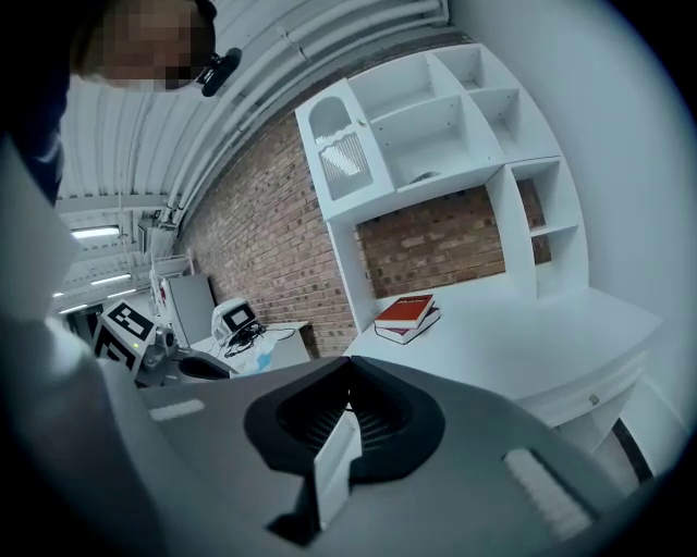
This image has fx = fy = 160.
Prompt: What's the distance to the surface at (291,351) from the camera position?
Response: Close to 98.3 centimetres.

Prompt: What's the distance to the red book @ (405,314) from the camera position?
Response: Close to 56.3 centimetres.

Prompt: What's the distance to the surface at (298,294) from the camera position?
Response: Close to 120.1 centimetres.

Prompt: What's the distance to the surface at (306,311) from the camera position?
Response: Close to 120.2 centimetres.

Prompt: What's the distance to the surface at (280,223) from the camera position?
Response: Close to 115.7 centimetres.

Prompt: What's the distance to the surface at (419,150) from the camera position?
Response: Close to 65.6 centimetres.

